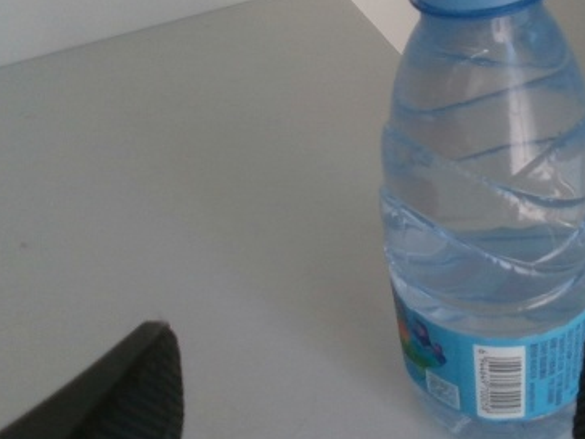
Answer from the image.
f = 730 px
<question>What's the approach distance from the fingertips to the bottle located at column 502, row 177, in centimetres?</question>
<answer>6.4 centimetres from the fingertips.</answer>
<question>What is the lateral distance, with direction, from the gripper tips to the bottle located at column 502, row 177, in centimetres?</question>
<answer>Around 3.2 centimetres to the right.</answer>
